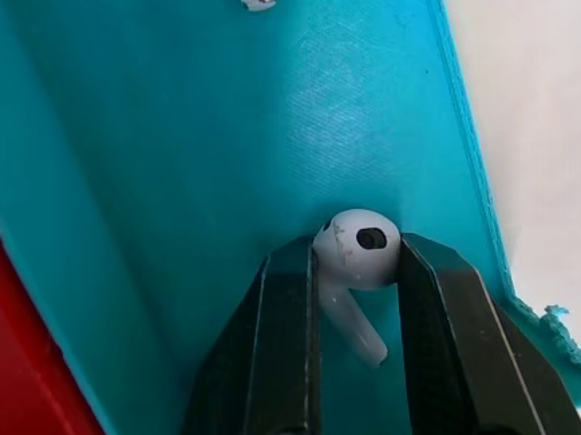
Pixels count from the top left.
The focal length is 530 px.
So which is further, the spot at pixel <546, 242> or the teal tray @ <168, 123>? Answer: the spot at pixel <546, 242>
So which is further, the spot at pixel <51, 321> or the spot at pixel <230, 64>? Answer: the spot at pixel <230, 64>
So which is further, the spot at pixel <518, 185> or the spot at pixel <474, 372>? Answer: the spot at pixel <518, 185>
Depth of the spot at pixel <410, 177> from the viewer? Answer: ~10.3 cm
So is the earbud @ <355, 253> further from the camera than 10 cm, would you say? (yes/no) Answer: no
